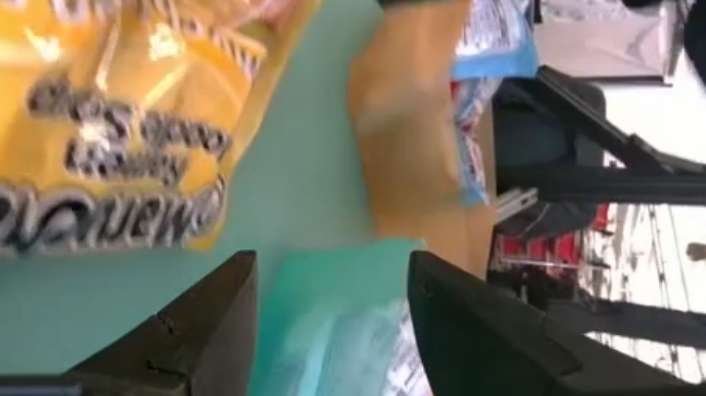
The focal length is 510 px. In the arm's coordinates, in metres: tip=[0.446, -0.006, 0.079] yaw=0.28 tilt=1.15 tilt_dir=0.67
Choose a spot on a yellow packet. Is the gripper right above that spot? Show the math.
Yellow packet: at (52, 70)
Going straight down, the gripper lands at: (62, 251)
Gap right in the image ≈ -0.041 m
Gap up in the image ≈ 0.040 m
Image right, in the arm's axes = (cos(yaw), sin(yaw)) = (cos(0.28), sin(0.28)) = (0.961, 0.276)
Image up, in the arm's axes = (-sin(yaw), cos(yaw)) = (-0.276, 0.961)
Move = gap right × image right + gap up × image up = -0.041 × (0.961, 0.276) + 0.040 × (-0.276, 0.961) = (-0.050, 0.027) m
Target = tip + move = (0.446, -0.006) + (-0.050, 0.027) = (0.396, 0.021) m
Distance to move = √((-0.050)² + 0.027²) = 0.057 m
Lined up (within 0.02 m)? 0.057 ≥ 0.02, so no
